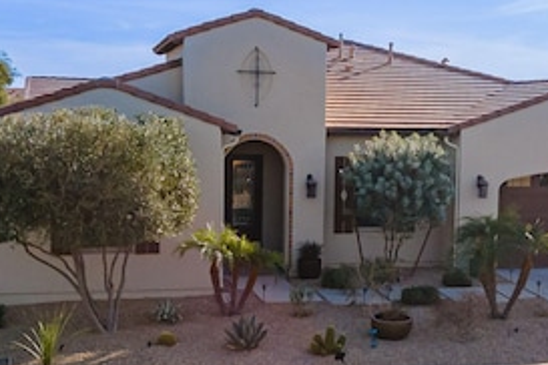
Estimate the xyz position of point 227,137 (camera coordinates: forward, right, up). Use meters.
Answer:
(17.47, -0.91, 0.90)

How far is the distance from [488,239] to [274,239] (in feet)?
23.3

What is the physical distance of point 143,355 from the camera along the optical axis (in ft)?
41.1

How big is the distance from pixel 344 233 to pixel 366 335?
5883 millimetres

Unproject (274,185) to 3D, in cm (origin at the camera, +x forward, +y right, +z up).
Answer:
(1995, 1, -7)

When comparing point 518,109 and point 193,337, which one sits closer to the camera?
point 193,337

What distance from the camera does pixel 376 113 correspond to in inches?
787

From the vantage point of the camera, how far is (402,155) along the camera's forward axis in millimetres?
16343

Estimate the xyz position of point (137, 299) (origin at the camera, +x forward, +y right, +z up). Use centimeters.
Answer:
(1607, -248, -215)

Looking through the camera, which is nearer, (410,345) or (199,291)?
(410,345)

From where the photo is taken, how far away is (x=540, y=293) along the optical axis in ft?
54.8

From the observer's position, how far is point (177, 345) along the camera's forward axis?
1303 centimetres

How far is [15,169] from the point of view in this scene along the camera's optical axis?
12.3m

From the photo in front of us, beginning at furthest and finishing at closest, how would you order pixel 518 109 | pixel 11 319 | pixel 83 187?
pixel 518 109, pixel 11 319, pixel 83 187

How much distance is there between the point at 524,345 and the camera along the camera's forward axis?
13261mm

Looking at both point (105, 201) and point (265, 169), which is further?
point (265, 169)

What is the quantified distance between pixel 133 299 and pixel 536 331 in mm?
7153

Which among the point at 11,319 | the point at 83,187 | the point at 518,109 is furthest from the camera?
the point at 518,109

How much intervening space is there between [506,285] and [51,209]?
9.71 metres

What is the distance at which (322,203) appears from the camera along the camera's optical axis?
1889 centimetres

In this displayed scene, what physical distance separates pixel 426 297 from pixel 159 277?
498cm

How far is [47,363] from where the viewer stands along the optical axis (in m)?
11.9

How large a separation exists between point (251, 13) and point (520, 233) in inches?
287
